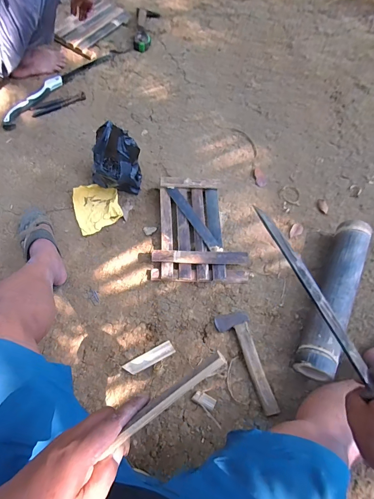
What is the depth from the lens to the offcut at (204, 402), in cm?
74.7
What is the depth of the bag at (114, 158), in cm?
90.4
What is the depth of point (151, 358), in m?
0.78
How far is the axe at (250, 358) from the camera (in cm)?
77.4
